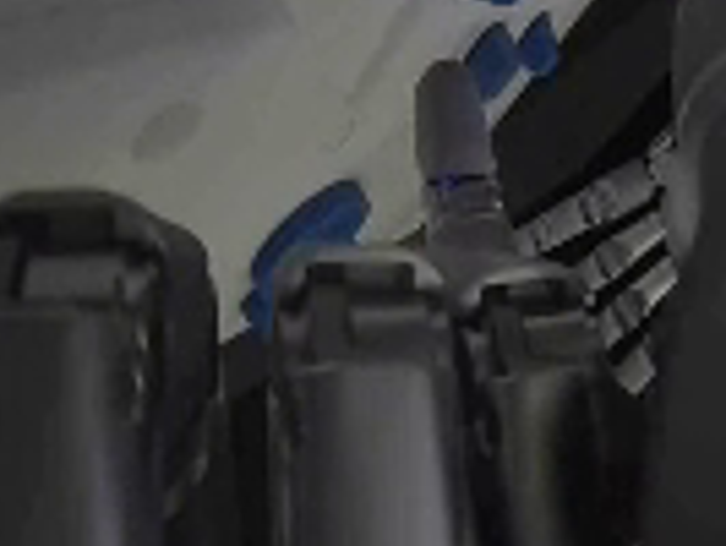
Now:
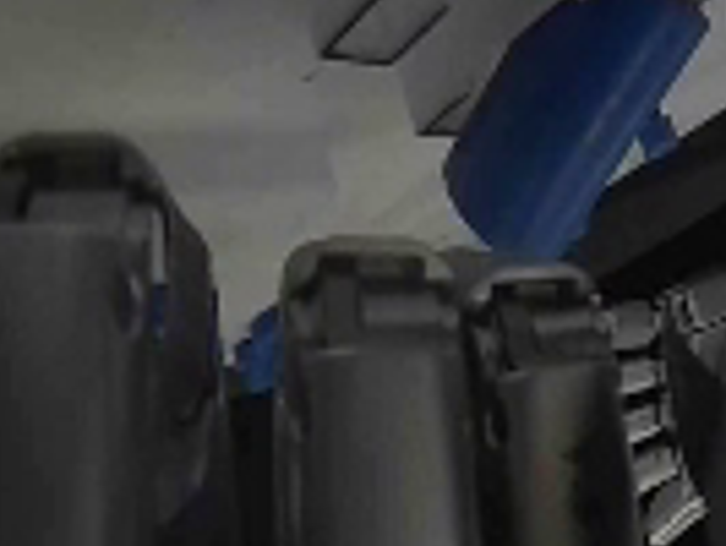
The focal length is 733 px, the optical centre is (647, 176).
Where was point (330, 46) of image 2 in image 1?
out of view
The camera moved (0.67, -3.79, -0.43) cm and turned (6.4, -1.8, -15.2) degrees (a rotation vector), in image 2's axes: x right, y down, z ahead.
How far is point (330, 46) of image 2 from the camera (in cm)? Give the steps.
Match in image 1: out of view, so can't triangulate
Depth by eye ≈ 12.8 cm
